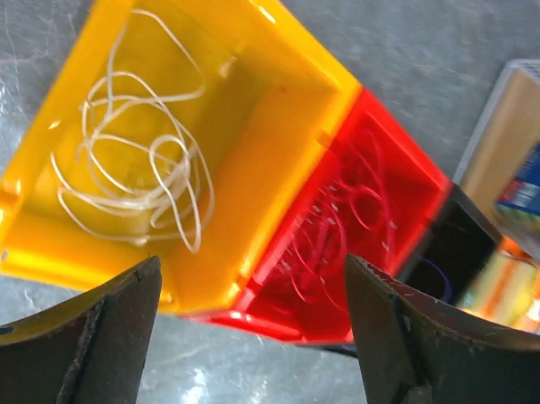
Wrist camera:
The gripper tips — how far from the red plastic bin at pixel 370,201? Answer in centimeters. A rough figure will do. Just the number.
14

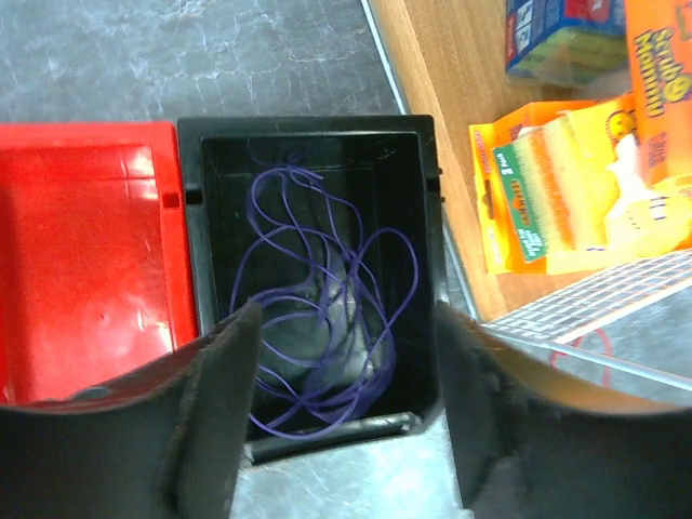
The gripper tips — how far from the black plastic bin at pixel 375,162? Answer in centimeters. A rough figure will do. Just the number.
14

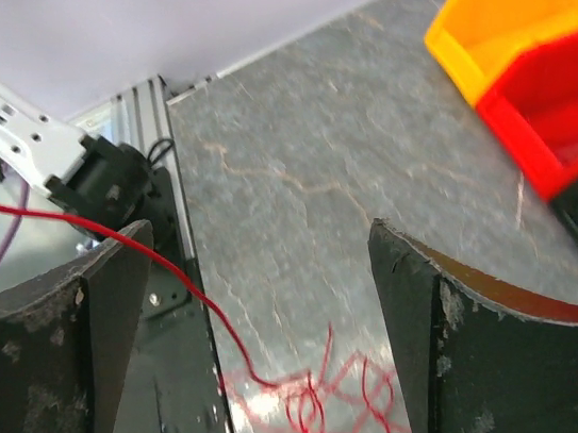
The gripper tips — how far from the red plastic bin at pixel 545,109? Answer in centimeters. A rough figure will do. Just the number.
39

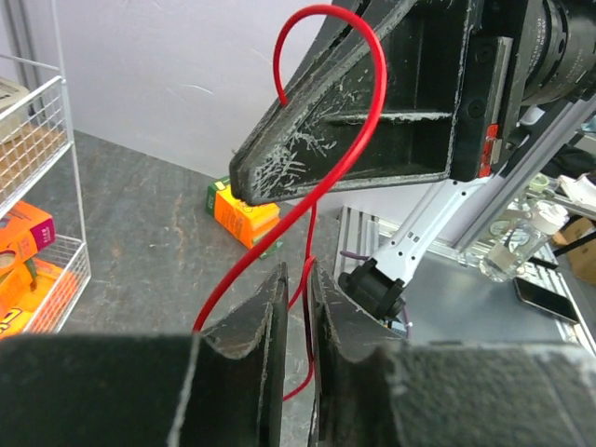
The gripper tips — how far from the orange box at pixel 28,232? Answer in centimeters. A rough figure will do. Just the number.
42

